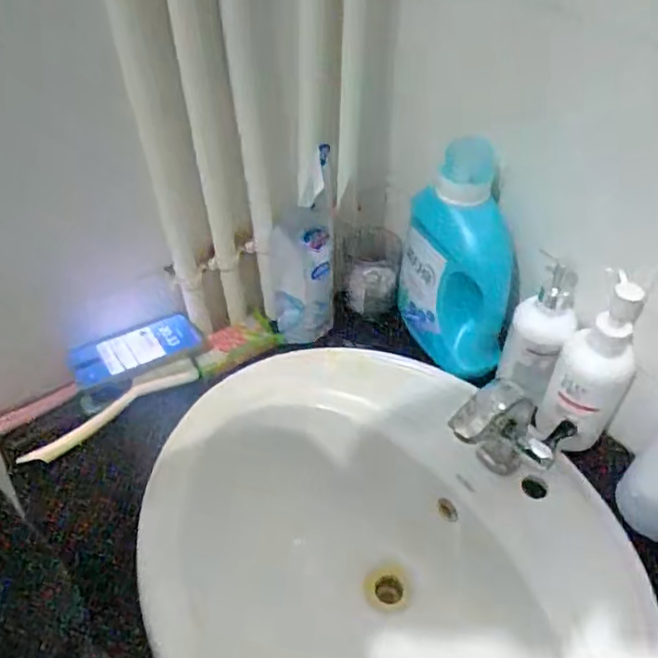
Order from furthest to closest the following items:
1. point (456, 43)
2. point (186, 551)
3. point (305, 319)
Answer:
point (305, 319) → point (186, 551) → point (456, 43)

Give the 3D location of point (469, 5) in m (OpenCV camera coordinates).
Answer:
(0.081, -0.186, 0.356)

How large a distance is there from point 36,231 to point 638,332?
664 millimetres

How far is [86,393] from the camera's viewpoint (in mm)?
732

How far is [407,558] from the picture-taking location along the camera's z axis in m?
0.73

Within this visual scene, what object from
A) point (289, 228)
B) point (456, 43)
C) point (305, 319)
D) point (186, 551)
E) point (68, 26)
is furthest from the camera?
point (305, 319)

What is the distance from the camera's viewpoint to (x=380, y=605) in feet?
2.40

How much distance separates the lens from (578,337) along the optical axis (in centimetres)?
63.6

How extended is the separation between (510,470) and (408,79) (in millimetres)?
412

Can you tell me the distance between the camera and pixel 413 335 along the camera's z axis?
0.80 meters

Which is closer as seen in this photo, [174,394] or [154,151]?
[154,151]

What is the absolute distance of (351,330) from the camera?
2.775ft

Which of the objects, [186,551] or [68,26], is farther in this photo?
[186,551]

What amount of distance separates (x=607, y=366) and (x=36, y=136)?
63.1 centimetres

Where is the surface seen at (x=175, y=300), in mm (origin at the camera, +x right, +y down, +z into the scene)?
(-192, -35, 773)

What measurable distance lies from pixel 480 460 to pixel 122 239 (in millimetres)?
479

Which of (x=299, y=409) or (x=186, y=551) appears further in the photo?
(x=299, y=409)

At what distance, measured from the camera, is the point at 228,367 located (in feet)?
2.53

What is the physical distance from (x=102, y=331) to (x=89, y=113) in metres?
0.25

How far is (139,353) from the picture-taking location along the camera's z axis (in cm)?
74.2

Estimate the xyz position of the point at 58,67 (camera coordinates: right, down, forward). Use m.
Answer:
(-0.265, -0.256, 0.605)

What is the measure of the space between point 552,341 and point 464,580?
0.28 metres

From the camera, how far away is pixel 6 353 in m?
0.73
